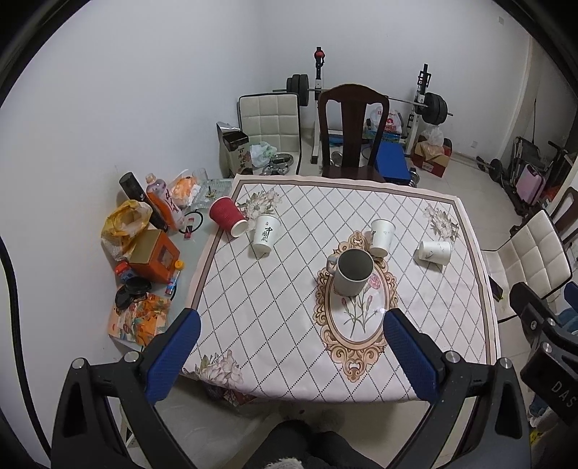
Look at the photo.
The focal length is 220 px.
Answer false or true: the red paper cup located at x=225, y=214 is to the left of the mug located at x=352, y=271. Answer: true
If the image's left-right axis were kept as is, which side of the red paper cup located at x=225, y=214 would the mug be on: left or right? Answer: right
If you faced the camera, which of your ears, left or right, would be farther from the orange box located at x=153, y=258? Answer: left
